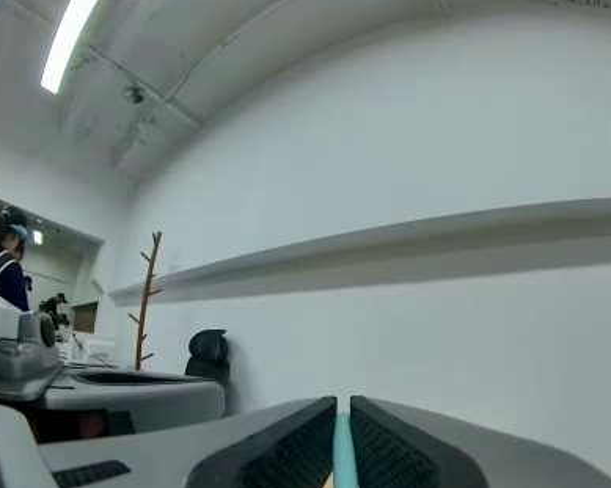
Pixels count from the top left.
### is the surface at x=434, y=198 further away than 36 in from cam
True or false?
false

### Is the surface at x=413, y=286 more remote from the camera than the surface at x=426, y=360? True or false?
true

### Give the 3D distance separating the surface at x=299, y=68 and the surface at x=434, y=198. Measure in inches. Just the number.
66.7

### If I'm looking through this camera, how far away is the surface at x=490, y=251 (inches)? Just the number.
26.2

